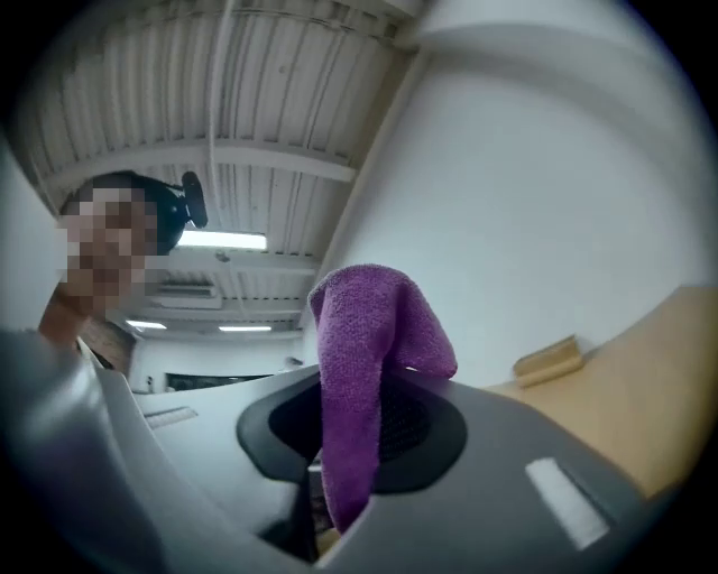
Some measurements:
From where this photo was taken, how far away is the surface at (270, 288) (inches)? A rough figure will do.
The camera is 129 inches from the surface at (270, 288).
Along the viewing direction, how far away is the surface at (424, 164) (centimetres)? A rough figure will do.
Somewhere near 89 centimetres.
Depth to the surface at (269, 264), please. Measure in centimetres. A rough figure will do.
About 240 centimetres.
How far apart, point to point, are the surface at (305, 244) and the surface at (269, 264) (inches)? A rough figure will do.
About 24 inches apart.
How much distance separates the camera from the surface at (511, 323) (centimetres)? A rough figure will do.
I'd say 52 centimetres.
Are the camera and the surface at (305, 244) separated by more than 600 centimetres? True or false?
False.
